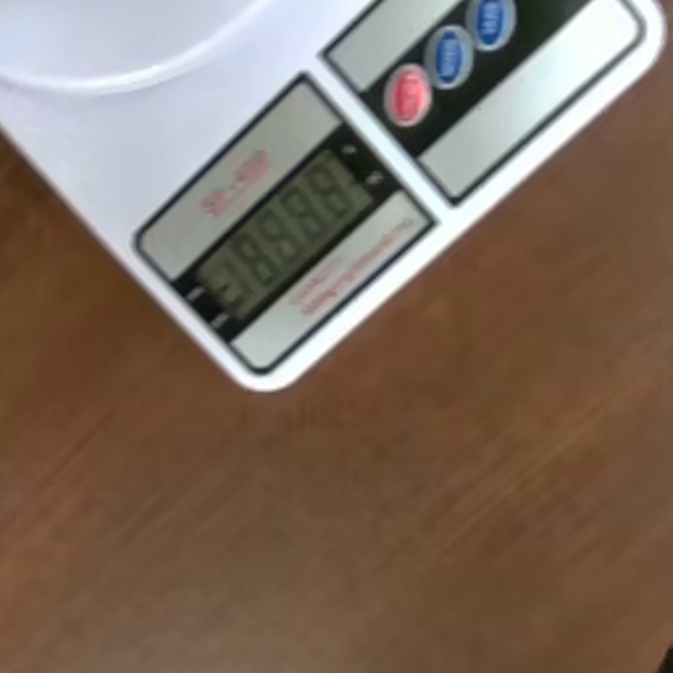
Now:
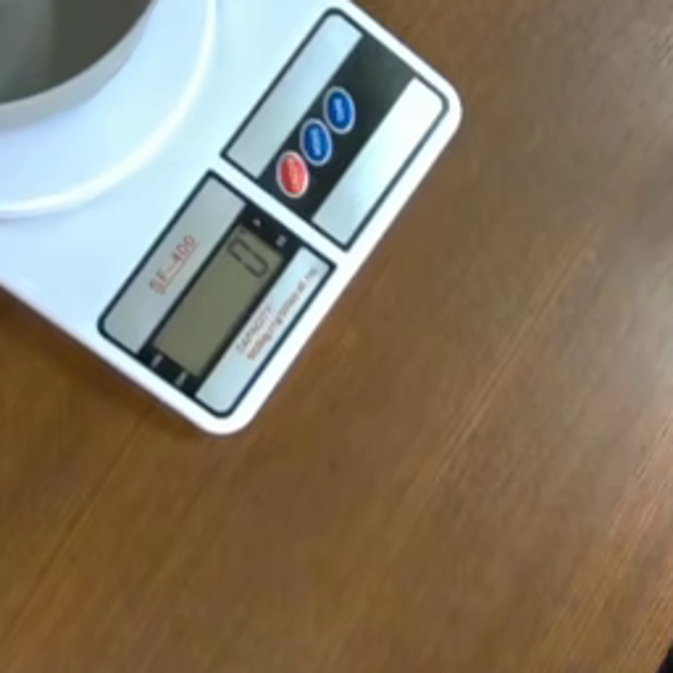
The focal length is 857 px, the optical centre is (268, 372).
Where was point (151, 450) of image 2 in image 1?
[180, 384]
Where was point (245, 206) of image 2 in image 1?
[339, 126]
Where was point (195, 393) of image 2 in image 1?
[233, 339]
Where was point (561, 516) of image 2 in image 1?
[640, 576]
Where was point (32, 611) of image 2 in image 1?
[29, 518]
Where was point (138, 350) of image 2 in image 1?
[175, 278]
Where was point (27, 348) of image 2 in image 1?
[67, 238]
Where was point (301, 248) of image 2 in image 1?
[397, 192]
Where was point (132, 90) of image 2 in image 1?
out of view
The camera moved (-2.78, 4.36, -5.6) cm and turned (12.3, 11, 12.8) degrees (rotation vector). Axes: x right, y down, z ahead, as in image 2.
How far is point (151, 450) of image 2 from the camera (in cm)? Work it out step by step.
In image 1: (180, 384)
Lens distortion: small
Without the rotation = (180, 384) rotated by (-12.3, -11, -12.8) degrees = (31, 615)
Parallax in y = 615 - 450 = 165 px
Pixels from centre = 615 - 372 = 243 px
Depth = (focal length · move down - pixels from centre · move ahead) / parallax = (857 · 4.36 - 243 · (-5.6)) / 165 = (3736.52 - (-1360.8)) / 165 = 5097.32 / 165 = 30.9 cm
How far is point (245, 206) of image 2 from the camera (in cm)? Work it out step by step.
In image 1: (339, 126)
Lens distortion: small
Without the rotation = (339, 126) rotated by (-12.3, -11, -12.8) degrees = (141, 323)
Parallax in y = 323 - 206 = 117 px
Pixels from centre = 323 - 372 = -49 px
Depth = (focal length · move down - pixels from centre · move ahead) / parallax = (857 · 4.36 - (-49) · (-5.6)) / 117 = (3736.52 - 274.4) / 117 = 3462.12 / 117 = 29.6 cm
